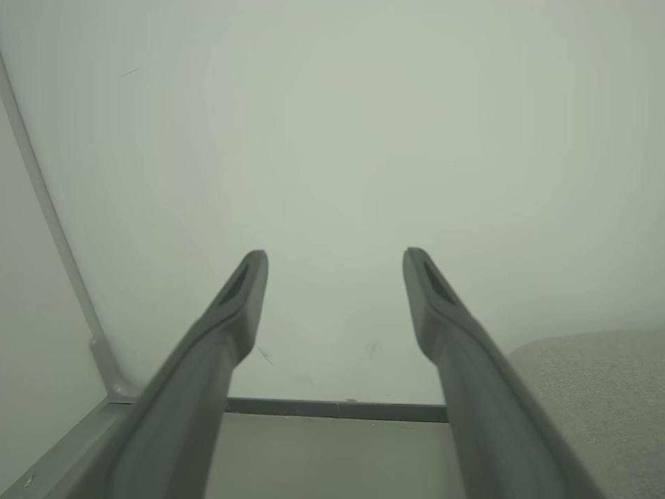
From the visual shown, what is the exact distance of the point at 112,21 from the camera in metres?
0.661

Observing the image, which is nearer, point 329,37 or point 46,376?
point 329,37

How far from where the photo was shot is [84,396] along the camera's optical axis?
84.9cm

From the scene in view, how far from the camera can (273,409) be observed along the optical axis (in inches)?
35.00

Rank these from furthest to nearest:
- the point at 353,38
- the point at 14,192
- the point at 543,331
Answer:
the point at 14,192
the point at 543,331
the point at 353,38

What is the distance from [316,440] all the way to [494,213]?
0.638 m

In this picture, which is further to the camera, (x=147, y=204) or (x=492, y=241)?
(x=147, y=204)

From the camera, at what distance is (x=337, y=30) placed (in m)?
0.585

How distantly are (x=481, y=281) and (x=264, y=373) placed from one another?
56.3 cm

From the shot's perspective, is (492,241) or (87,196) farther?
(87,196)

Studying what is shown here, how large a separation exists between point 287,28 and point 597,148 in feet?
1.754

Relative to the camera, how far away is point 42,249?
0.807m

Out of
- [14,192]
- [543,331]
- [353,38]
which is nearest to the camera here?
[353,38]

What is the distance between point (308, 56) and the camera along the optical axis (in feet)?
1.989

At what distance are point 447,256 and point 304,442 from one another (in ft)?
1.801

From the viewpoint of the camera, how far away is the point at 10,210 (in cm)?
74.4

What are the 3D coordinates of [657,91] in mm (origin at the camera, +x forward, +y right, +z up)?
(513, 471, 230)

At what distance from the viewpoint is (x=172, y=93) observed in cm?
68.0

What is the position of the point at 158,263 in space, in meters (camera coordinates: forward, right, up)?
(0.823, -0.425, -0.034)

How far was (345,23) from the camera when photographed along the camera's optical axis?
1.898 feet

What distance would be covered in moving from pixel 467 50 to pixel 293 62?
282mm

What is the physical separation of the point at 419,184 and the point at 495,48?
0.226 meters

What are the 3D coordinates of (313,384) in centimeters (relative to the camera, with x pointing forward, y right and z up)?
(84.1, -4.8, -33.8)
